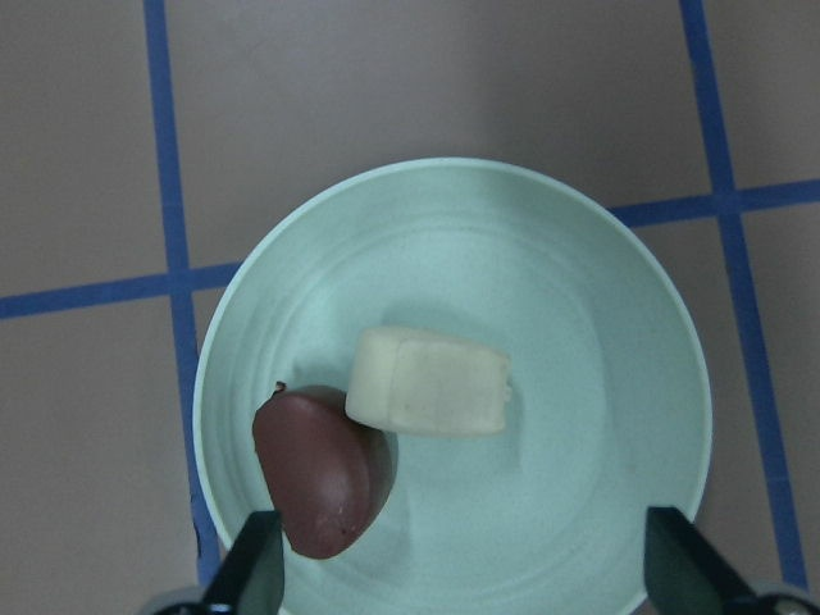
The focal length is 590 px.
In the pointing direction, the distance still to close between the jaws and the round pale green plate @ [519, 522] is 77 millimetres.
Centering the tool tip on the round pale green plate calls for a sideways translation of 31 millimetres to the right.
